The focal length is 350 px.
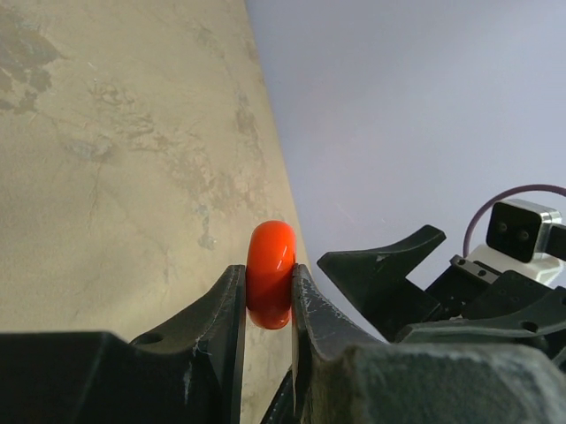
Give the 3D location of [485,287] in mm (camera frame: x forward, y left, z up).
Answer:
(256, -149, -54)

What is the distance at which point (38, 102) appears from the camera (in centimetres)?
24.3

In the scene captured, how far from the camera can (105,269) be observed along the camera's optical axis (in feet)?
0.883

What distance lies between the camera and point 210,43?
0.517m

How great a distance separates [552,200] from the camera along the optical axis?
1.999ft

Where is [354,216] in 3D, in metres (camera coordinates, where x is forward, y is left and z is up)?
(0.731, -0.142, -0.004)

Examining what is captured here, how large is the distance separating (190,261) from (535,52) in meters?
0.668

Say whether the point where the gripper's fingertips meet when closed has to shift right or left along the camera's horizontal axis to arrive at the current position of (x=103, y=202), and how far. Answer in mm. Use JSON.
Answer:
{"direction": "left", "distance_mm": 142}

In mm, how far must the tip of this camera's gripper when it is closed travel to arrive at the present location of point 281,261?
12

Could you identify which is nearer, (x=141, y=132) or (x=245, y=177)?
(x=141, y=132)

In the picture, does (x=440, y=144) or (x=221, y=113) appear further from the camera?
(x=440, y=144)

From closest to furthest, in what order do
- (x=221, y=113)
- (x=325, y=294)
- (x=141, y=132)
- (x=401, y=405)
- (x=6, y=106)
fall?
(x=401, y=405) < (x=6, y=106) < (x=141, y=132) < (x=221, y=113) < (x=325, y=294)

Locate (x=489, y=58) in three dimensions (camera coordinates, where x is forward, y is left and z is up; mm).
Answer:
(612, -364, 282)

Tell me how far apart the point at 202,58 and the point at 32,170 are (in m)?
0.325

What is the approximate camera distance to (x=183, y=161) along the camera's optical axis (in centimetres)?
39.4

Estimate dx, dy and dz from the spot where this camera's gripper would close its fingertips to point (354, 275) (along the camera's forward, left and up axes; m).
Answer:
(0.120, -0.060, -0.022)

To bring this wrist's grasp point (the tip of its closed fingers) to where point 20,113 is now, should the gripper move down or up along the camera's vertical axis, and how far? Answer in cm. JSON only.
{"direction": "up", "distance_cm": 9.4}

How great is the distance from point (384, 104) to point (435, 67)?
0.364 ft

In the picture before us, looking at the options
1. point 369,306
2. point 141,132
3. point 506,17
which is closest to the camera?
point 369,306

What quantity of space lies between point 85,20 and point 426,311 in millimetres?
377

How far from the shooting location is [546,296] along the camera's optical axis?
206 millimetres

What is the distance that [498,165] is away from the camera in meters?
0.636

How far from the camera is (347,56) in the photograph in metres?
0.683

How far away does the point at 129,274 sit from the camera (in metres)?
0.290

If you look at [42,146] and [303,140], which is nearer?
[42,146]

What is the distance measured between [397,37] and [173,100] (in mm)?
472

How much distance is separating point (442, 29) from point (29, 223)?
0.700 metres
